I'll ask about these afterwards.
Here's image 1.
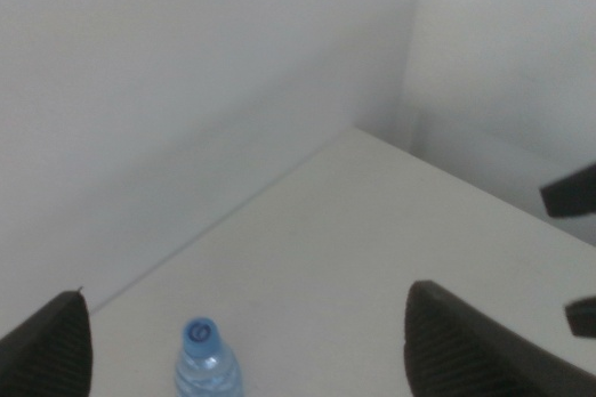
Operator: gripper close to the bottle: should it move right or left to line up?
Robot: left
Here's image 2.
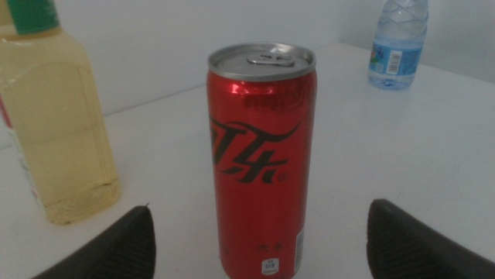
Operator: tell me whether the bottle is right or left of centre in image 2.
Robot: right
